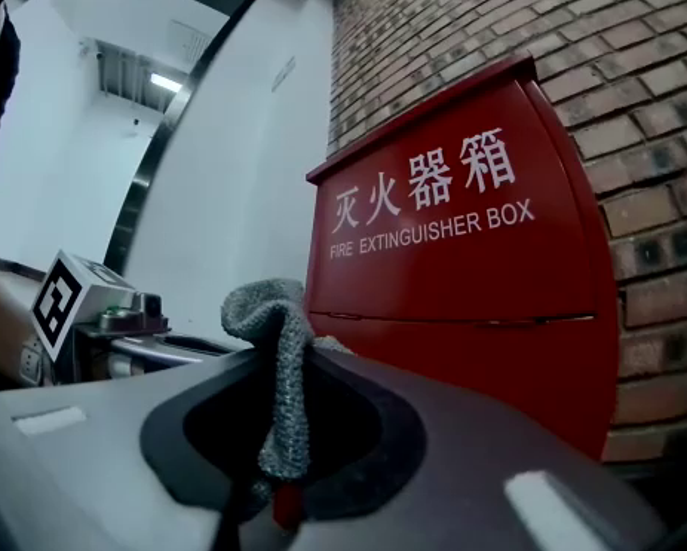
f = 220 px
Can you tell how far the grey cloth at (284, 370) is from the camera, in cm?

9.7cm

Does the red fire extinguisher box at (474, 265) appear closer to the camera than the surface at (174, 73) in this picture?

yes

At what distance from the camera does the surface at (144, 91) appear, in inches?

66.0in

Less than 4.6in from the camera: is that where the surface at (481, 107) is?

no

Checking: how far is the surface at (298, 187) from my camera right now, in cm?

63.7cm

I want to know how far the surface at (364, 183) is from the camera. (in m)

0.287m

